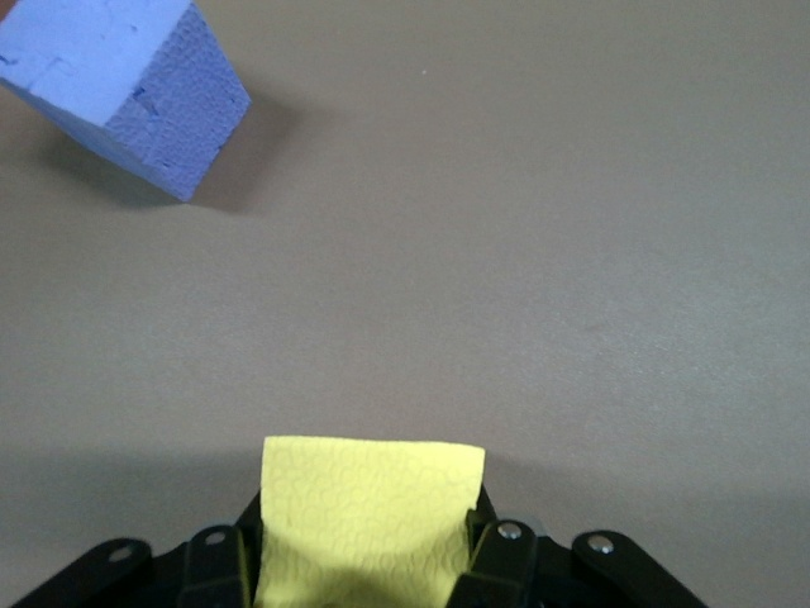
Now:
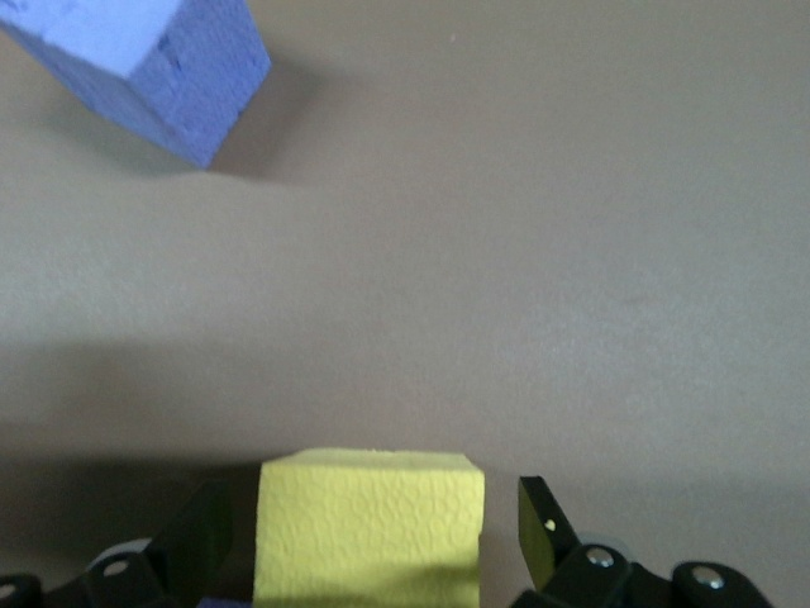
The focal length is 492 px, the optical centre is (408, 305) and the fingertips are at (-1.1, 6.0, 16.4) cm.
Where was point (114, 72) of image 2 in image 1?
[92, 121]
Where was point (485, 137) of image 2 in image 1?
[454, 168]
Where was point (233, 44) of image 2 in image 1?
[210, 87]
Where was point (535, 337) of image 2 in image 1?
[497, 363]
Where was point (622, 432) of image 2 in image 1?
[579, 458]
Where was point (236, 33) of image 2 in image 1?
[212, 77]
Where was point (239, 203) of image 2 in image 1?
[218, 234]
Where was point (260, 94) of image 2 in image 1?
[239, 129]
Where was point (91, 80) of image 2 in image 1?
[76, 125]
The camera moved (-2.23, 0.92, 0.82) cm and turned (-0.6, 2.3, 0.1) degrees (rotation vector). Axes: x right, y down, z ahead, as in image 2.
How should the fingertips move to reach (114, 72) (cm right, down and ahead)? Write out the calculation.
Match in image 1: (92, 121)
Lens distortion: small
With the camera's turn undone = (92, 121) rotated by (0.6, -2.3, -0.1) degrees = (62, 111)
Disparity in x = 62 − 114 = -52 px
Pixels from centre = 62 − 408 = -346 px
Depth = (focal length × move right − pixels from centre × move ahead) ÷ disparity = (492 × (-2.23) − (-346) × 0.82) ÷ (-52) = (-1097.16 − (-283.72)) ÷ (-52) = -813.44 ÷ (-52) = 15.6 cm
Right of the camera = (x − centre x) × depth ÷ focal length = (114 − 408) × 15.6 ÷ 492 = -9.3 cm
Down from the camera = (y − centre y) × depth ÷ focal length = (72 − 305) × 15.6 ÷ 492 = -7.4 cm
From the fingertips = (right, down, depth) − fingertips = (-9.3, -7.4, 15.6) − (-1.1, 6.0, 16.4) = (-8.2, -13.4, -0.8) cm
Between the fingers? no
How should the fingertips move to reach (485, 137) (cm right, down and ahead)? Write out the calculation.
Match in image 1: (454, 168)
Lens distortion: small
With the camera's turn undone = (454, 168) rotated by (0.6, -2.3, -0.1) degrees = (434, 163)
Disparity in x = 434 − 485 = -51 px
Pixels from centre = 434 − 408 = 26 px
Depth = (focal length × move right − pixels from centre × move ahead) ÷ disparity = (492 × (-2.23) − 26 × 0.82) ÷ (-51) = (-1097.16 − 21.32) ÷ (-51) = -1118.48 ÷ (-51) = 21.9 cm
Right of the camera = (x − centre x) × depth ÷ focal length = (485 − 408) × 21.9 ÷ 492 = 3.4 cm
Down from the camera = (y − centre y) × depth ÷ focal length = (137 − 305) × 21.9 ÷ 492 = -7.5 cm
From the fingertips = (right, down, depth) − fingertips = (3.4, -7.5, 21.9) − (-1.1, 6.0, 16.4) = (4.5, -13.5, 5.5) cm
Between the fingers? no
